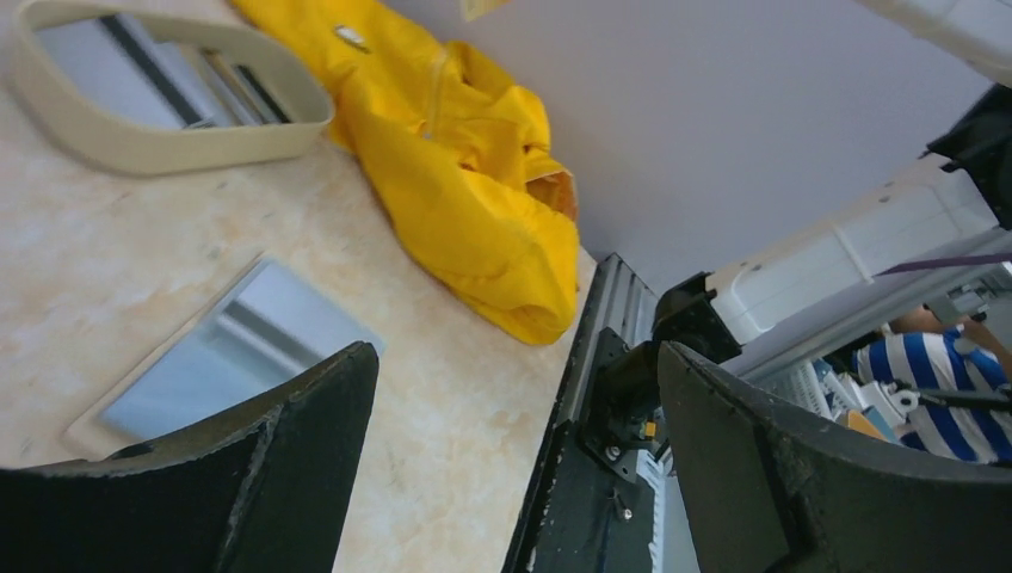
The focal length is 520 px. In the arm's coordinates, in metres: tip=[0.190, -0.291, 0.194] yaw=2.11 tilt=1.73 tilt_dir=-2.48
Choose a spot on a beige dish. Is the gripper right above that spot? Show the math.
Beige dish: pixel (128, 148)
Spot straight below the gripper: (275, 568)
Error right in the image ≈ -0.165 m
Error up in the image ≈ 0.164 m
Image right, in the arm's axes = (cos(yaw), sin(yaw)) = (cos(2.11), sin(2.11)) = (-0.513, 0.858)
Image up, in the arm's axes = (-sin(yaw), cos(yaw)) = (-0.858, -0.513)
Move = error right × image right + error up × image up = -0.165 × (-0.513, 0.858) + 0.164 × (-0.858, -0.513) = (-0.056, -0.226) m
Target = tip + move = (0.190, -0.291) + (-0.056, -0.226) = (0.134, -0.517) m
Length of the move = √((-0.056)² + (-0.226)²) = 0.233 m
Lined up (within 0.02 m)? 0.233 ≥ 0.02, so no
